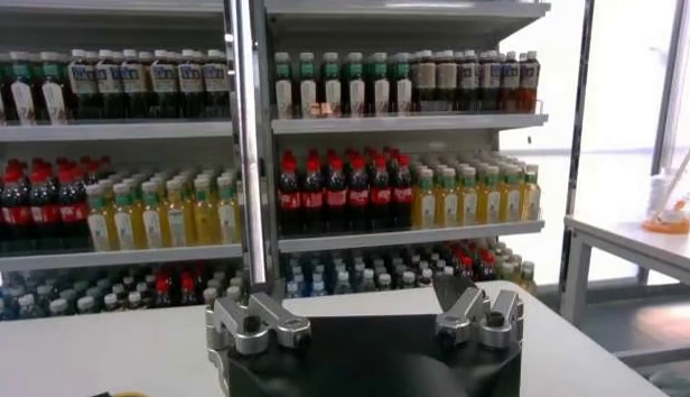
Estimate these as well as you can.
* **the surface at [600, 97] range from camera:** 1.81 metres.
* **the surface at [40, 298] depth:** 1.12 metres.
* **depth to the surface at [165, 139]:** 1.37 metres.
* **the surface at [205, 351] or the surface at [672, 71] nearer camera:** The surface at [205, 351].
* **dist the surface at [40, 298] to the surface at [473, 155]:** 1.51 metres.
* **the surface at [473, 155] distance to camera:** 1.42 metres.
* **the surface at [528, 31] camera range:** 1.60 metres.
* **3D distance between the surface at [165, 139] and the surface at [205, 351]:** 1.09 metres.
